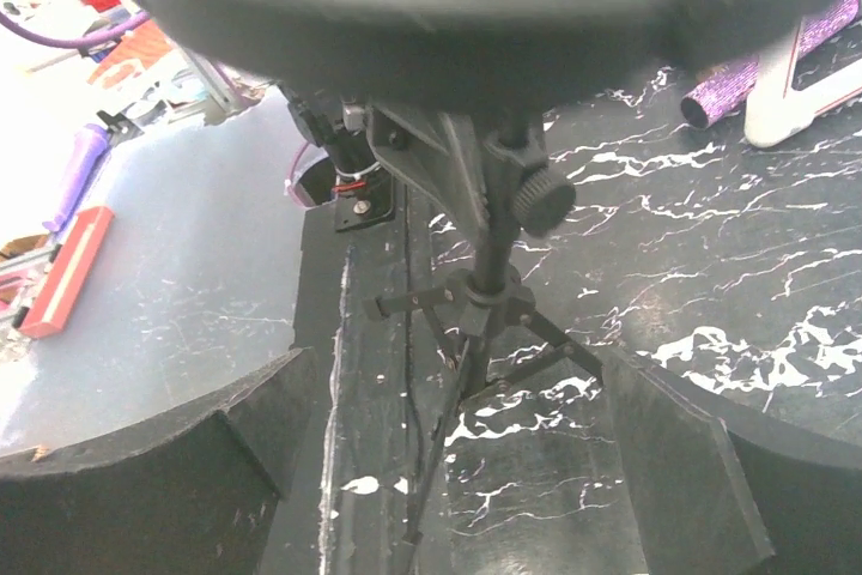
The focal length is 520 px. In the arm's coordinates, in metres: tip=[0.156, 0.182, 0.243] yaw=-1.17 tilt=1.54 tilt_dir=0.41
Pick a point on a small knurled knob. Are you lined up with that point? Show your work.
Small knurled knob: pixel (545, 198)
Spot straight below the gripper: (567, 541)
Error right in the picture ≈ 0.031 m (as if seen from straight overhead; perspective puts the point's pixel left of the landing spot)
Error up in the picture ≈ 0.051 m
Picture right, in the arm's axes = (cos(yaw), sin(yaw)) = (cos(-1.17), sin(-1.17)) = (0.390, -0.921)
Picture up, in the arm's axes = (-sin(yaw), cos(yaw)) = (0.921, 0.390)
Move = error right × picture right + error up × picture up = 0.031 × (0.390, -0.921) + 0.051 × (0.921, 0.390) = (0.059, -0.009) m
Target = tip + move = (0.156, 0.182) + (0.059, -0.009) = (0.215, 0.173) m
Length of the move = √(0.059² + (-0.009)²) = 0.060 m
Lined up (within 0.02 m)? 0.060 ≥ 0.02, so no
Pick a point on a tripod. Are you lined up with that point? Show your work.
Tripod: pixel (471, 146)
Spot straight below the gripper: (567, 541)
Error right in the picture ≈ 0.009 m (as if seen from straight overhead; perspective puts the point's pixel left of the landing spot)
Error up in the picture ≈ 0.075 m
Picture right, in the arm's axes = (cos(yaw), sin(yaw)) = (cos(-1.17), sin(-1.17)) = (0.390, -0.921)
Picture up, in the arm's axes = (-sin(yaw), cos(yaw)) = (0.921, 0.390)
Move = error right × picture right + error up × picture up = 0.009 × (0.390, -0.921) + 0.075 × (0.921, 0.390) = (0.073, 0.021) m
Target = tip + move = (0.156, 0.182) + (0.073, 0.021) = (0.229, 0.203) m
Length of the move = √(0.073² + 0.021²) = 0.076 m
Lined up (within 0.02 m)? 0.076 ≥ 0.02, so no
